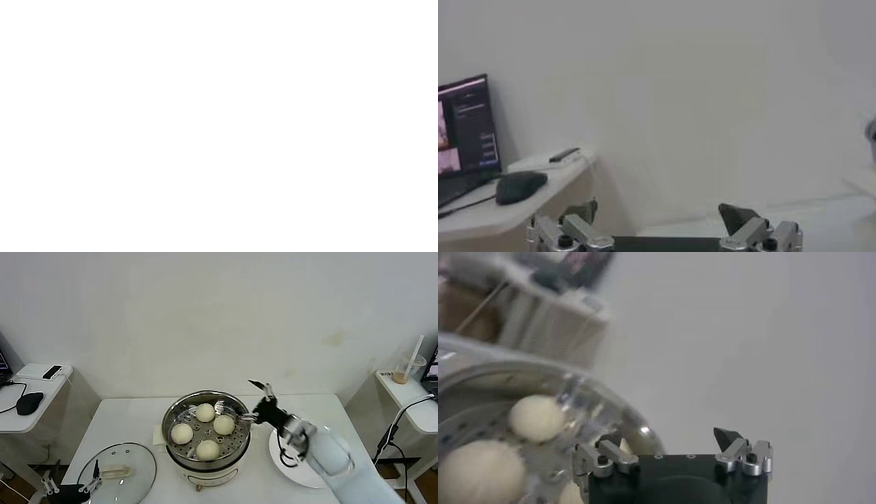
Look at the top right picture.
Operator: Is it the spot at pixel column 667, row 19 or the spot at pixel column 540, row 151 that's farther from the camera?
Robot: the spot at pixel column 540, row 151
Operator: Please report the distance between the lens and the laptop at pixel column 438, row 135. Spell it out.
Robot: seven hundred eighty-four millimetres
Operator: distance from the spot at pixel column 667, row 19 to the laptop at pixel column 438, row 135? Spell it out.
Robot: six hundred fifty-four millimetres
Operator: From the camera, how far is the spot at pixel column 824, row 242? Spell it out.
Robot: five hundred thirty-seven millimetres
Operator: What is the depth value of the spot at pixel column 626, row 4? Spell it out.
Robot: six hundred eighty-three millimetres
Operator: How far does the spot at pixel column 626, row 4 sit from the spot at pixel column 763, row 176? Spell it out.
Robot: four hundred eighty-three millimetres
